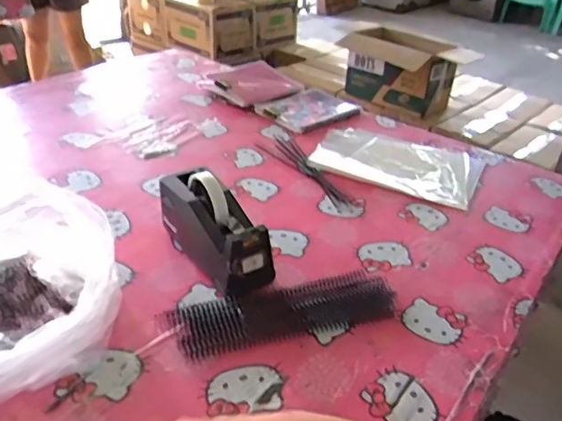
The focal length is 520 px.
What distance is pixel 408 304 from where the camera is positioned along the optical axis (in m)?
0.699

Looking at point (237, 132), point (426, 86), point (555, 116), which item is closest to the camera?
point (237, 132)

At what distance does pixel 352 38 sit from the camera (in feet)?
7.674

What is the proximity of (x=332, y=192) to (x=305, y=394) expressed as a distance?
1.417 feet

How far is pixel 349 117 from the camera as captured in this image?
47.61 inches

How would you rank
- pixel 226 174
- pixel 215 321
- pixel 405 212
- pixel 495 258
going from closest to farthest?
pixel 215 321
pixel 495 258
pixel 405 212
pixel 226 174

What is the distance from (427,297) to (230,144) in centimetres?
55.0

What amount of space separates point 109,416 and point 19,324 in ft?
0.594

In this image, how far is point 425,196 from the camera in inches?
36.85

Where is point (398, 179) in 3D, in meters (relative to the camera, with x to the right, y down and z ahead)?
(0.221, -0.058, 0.965)

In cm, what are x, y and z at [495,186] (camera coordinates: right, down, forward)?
(41.4, -4.7, 97.6)

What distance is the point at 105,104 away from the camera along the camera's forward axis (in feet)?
4.059

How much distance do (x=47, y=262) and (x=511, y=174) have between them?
0.839 meters

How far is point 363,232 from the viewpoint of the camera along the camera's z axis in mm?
837

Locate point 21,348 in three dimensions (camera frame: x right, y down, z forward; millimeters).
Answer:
(-271, 145, 567)

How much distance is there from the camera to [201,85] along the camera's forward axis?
1.309 m

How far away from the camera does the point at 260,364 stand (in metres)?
0.603

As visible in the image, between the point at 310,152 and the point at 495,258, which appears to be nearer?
the point at 495,258

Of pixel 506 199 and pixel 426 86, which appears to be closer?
pixel 506 199

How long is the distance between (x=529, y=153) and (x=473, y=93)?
73.5cm

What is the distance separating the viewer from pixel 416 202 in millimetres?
921

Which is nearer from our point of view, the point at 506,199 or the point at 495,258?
the point at 495,258

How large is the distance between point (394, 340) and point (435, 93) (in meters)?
1.888
